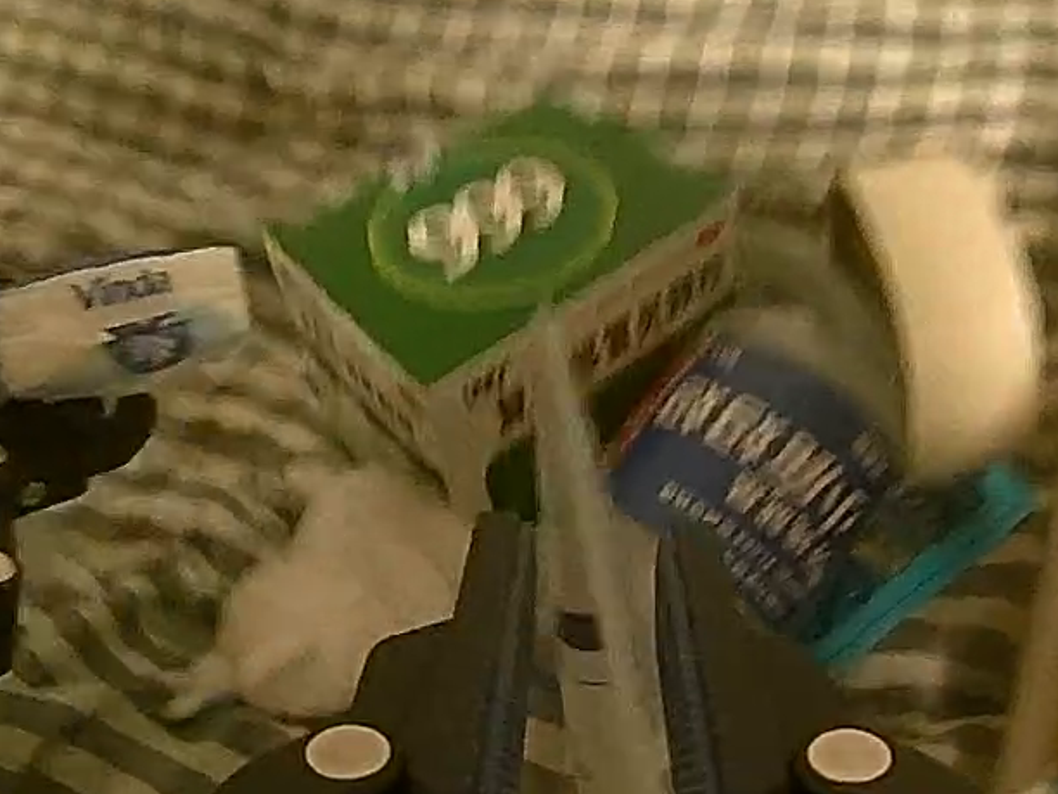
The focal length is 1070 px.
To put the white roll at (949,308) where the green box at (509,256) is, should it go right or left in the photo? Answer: left
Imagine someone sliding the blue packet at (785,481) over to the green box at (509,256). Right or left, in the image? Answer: left
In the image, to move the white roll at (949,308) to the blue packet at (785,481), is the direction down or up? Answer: down
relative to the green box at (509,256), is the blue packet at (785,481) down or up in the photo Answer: down
